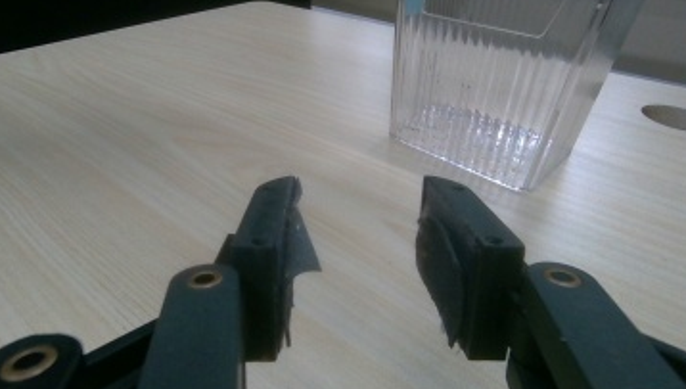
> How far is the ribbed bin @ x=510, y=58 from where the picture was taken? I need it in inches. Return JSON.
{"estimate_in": 8.2}
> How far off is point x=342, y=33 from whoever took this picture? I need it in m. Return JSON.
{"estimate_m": 0.486}
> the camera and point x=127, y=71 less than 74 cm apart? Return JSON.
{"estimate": true}
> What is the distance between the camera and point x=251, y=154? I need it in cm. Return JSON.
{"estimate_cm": 26.2}
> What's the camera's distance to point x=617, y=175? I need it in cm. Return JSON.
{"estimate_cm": 26.1}
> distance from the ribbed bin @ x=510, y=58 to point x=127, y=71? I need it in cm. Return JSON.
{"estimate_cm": 32.5}
